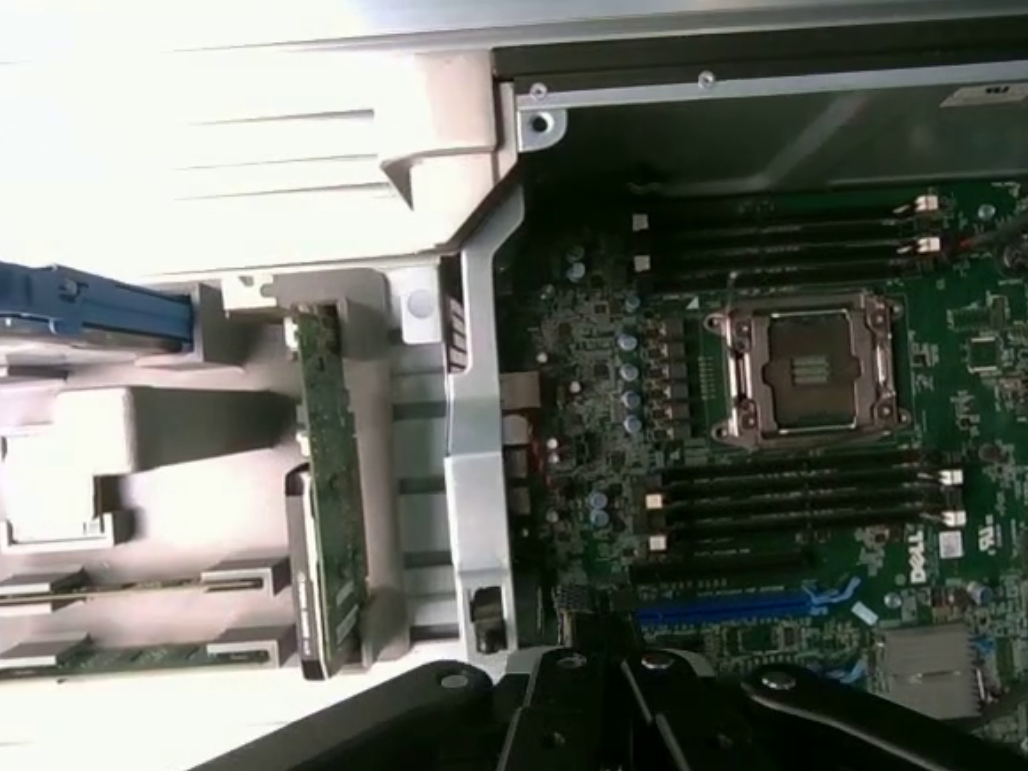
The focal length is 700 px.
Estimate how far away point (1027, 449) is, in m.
0.356
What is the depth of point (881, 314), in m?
0.351
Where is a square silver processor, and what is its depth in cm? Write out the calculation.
Location: (810, 376)
Edges: (727, 376), (891, 365)
Span in the image = √((891 - 727)² + (376 - 365)²) = 164 px
Real span ≈ 8.4 cm
Distance = focal length · real span / span in the image = 700 · 8.4 / 164 = 35.9 cm
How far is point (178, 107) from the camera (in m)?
0.370
